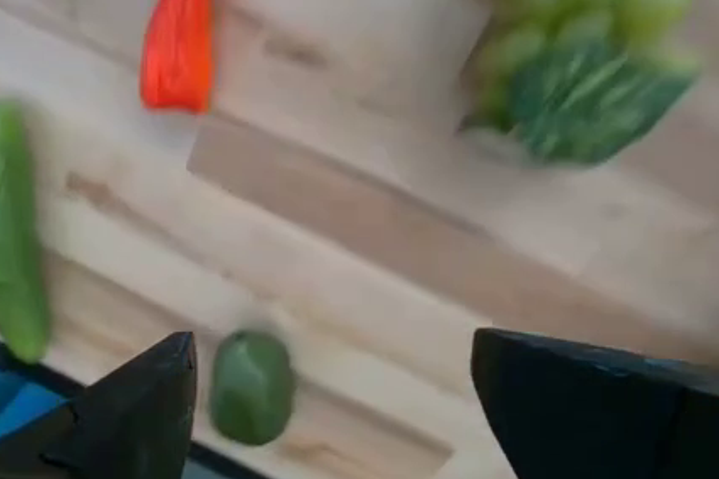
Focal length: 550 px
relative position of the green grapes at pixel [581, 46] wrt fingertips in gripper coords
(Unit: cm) right 9.0 centimeters, up 5.8 centimeters, forward 10.2 centimeters
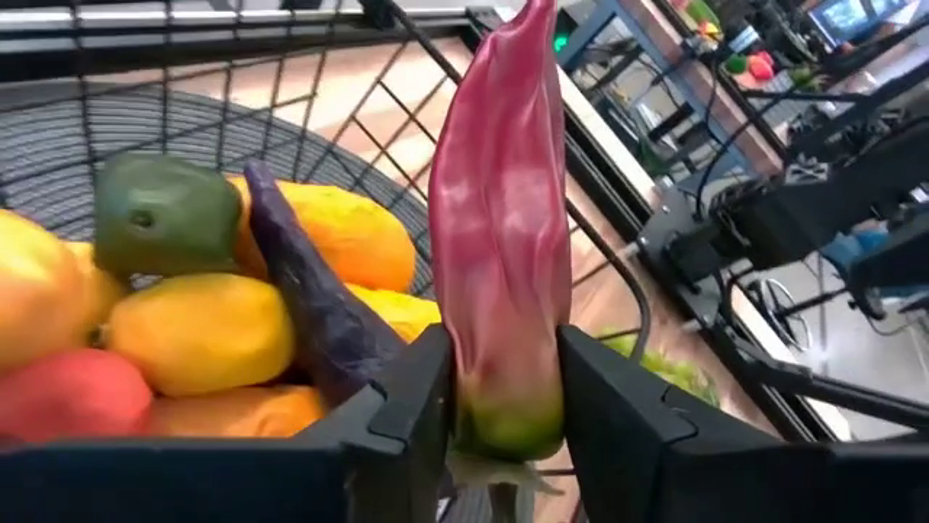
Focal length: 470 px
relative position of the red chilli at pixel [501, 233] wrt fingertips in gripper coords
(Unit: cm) left 0.3 centimeters, up 2.8 centimeters, back 0.2 centimeters
